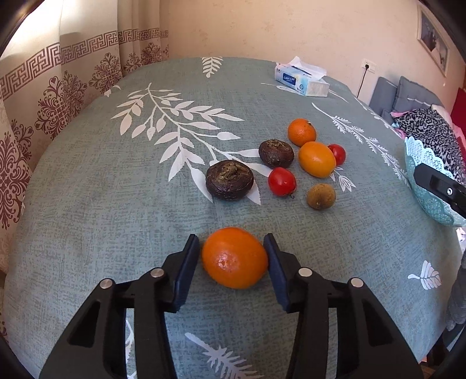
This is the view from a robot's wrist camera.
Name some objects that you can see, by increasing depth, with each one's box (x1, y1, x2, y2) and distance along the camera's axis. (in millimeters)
red cherry tomato: [268, 167, 296, 196], 154 mm
red cherry tomato: [328, 144, 346, 166], 192 mm
tissue pack: [275, 64, 329, 97], 335 mm

